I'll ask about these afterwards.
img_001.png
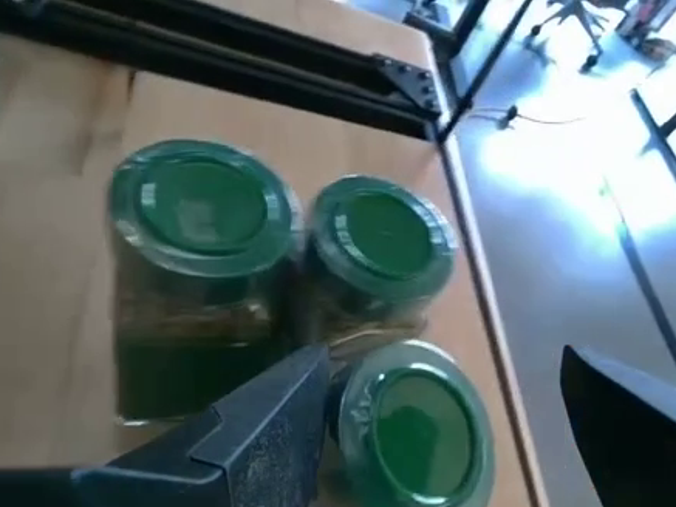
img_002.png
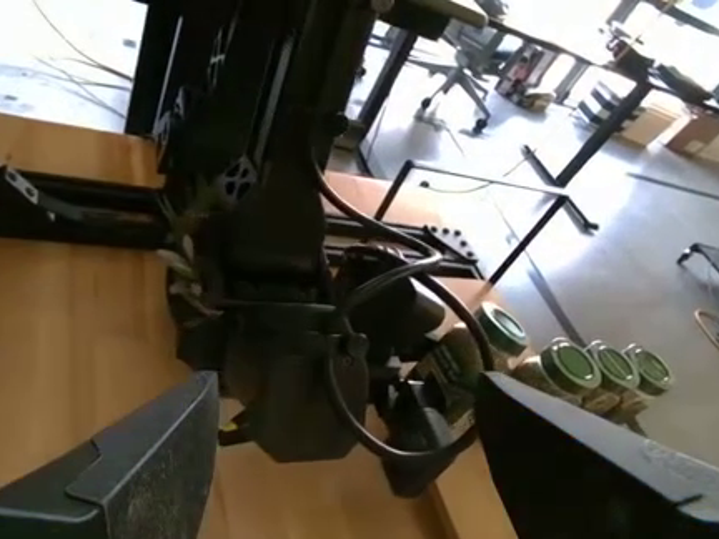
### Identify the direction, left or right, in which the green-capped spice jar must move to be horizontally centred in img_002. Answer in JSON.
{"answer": "left"}

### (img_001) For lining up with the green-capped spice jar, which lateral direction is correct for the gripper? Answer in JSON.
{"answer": "left"}

